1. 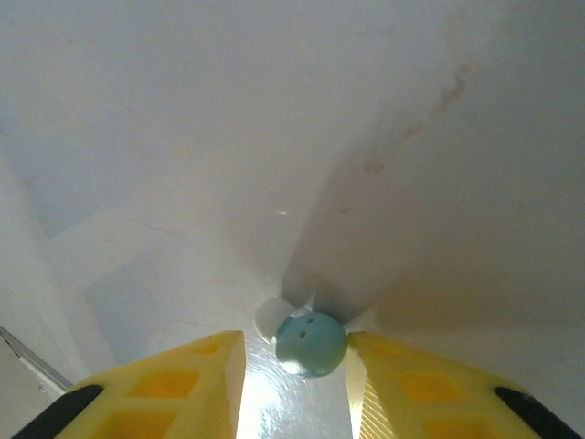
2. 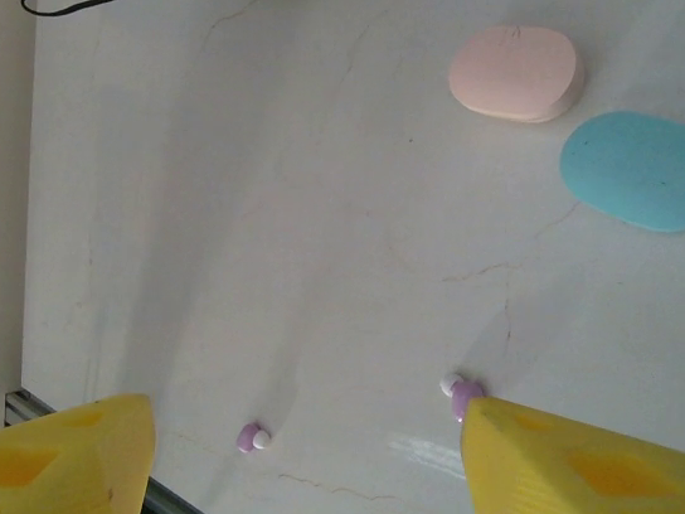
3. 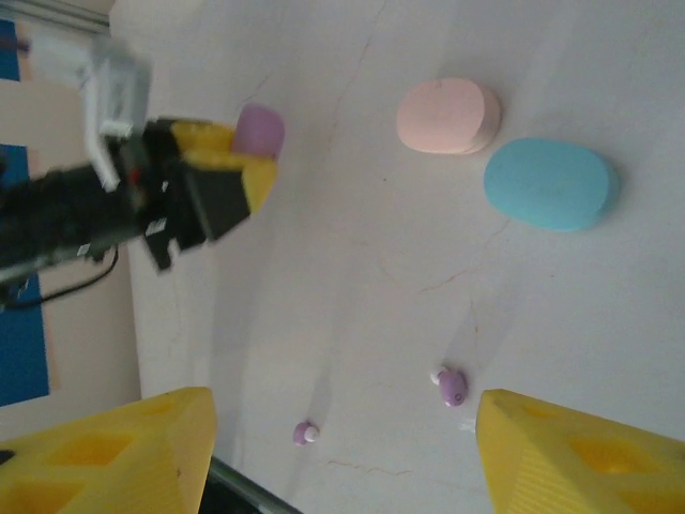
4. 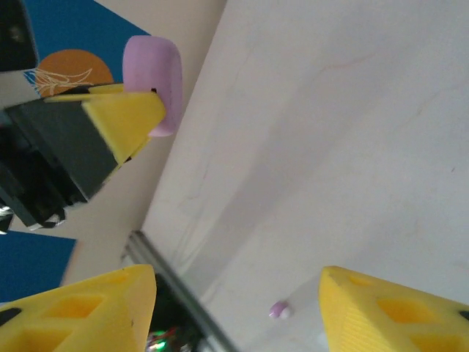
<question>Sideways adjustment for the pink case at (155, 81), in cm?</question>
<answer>left 4.5 centimetres</answer>
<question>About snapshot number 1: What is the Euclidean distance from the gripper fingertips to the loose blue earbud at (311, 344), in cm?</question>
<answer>1.0 centimetres</answer>
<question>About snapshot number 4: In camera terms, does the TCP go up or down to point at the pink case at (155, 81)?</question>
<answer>up</answer>
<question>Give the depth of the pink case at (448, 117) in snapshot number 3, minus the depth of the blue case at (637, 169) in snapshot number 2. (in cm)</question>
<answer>4.0 centimetres</answer>
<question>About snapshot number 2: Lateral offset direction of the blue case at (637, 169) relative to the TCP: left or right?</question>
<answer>right</answer>
